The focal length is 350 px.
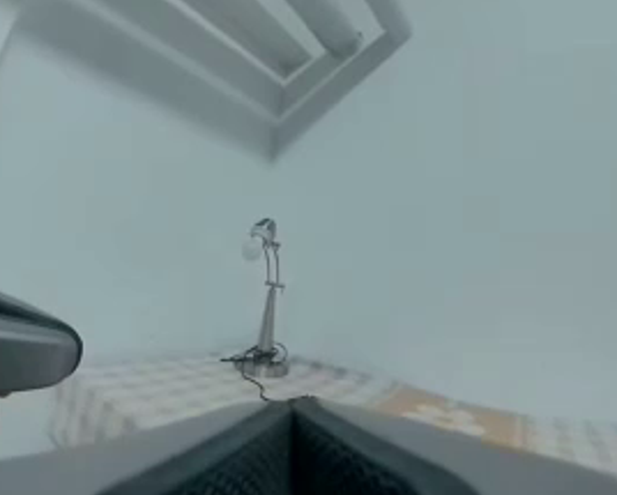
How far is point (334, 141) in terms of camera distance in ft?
3.785

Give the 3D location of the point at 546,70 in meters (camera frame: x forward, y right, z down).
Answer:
(0.808, 0.683, -0.493)

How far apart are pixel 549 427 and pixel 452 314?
1.178ft

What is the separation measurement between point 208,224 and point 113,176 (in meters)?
0.341

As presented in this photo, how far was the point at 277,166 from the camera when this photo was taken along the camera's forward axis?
1.274 meters

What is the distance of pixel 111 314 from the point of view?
2.625 ft

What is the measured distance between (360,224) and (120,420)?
0.815 m

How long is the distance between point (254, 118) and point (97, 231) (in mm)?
709

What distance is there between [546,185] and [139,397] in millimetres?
1058

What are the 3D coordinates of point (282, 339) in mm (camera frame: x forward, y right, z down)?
(1148, -88, 313)

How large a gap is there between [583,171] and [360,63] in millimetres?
806

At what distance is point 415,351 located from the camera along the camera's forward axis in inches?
35.99

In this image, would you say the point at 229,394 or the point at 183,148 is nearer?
the point at 229,394

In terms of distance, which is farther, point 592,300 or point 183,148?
point 183,148

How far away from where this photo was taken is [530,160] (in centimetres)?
81.6

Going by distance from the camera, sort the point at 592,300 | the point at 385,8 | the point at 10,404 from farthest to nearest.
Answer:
the point at 385,8
the point at 592,300
the point at 10,404

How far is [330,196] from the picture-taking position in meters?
1.133

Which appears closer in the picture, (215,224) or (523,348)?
(523,348)

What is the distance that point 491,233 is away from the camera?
0.852m

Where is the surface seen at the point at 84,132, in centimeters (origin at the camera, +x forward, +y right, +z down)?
(71.3, -54.1, -27.6)

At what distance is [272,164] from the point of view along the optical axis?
128.9 centimetres

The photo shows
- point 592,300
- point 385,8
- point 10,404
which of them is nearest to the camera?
point 10,404

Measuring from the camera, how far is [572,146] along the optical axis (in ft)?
2.497
